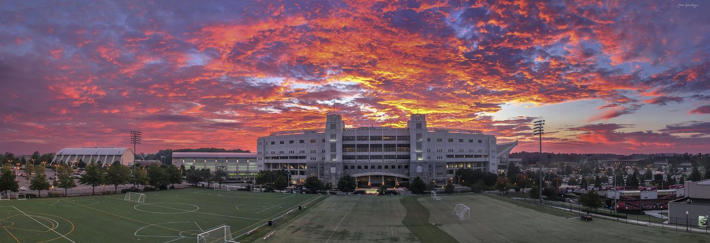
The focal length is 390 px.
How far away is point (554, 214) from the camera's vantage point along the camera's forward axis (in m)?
65.9

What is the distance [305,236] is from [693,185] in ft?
198

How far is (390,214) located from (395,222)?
31.1ft

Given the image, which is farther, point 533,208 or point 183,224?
point 533,208

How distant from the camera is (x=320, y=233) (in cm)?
5078

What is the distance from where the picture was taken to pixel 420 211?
239ft

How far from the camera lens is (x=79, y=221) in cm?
5512

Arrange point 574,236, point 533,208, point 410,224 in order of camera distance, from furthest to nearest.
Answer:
point 533,208 → point 410,224 → point 574,236

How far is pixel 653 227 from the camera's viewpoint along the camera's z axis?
52938mm

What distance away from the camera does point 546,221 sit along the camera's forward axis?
59469 millimetres

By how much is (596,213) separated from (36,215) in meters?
90.0

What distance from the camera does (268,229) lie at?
2094 inches

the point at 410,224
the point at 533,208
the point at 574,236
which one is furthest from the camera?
the point at 533,208

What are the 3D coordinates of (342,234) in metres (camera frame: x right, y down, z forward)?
(-1.57, 14.62, 50.47)

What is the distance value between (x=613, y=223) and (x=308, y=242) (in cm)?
4425

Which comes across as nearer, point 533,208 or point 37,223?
point 37,223

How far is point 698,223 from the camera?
53781 mm

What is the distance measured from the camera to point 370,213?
71.5 m

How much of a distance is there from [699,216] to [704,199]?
7.85 meters

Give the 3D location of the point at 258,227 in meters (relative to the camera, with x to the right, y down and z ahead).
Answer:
(-13.38, 14.78, 54.16)

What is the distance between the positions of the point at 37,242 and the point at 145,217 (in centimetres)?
1967

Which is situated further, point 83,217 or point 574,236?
point 83,217

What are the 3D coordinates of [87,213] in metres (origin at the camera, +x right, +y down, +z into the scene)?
(-43.30, 14.91, 63.06)
